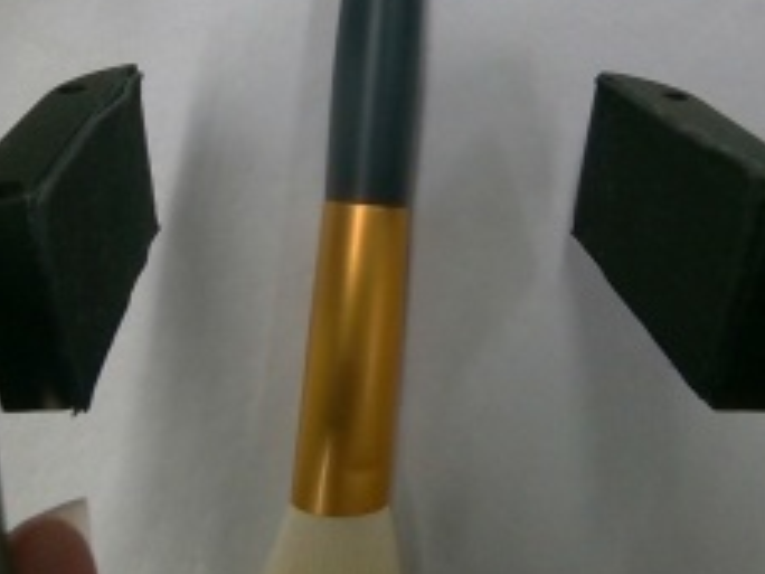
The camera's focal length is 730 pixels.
length of the gold ferrule seen at x=364, y=263 (m): 0.046
width of the gold ferrule seen at x=364, y=263 (m): 0.014
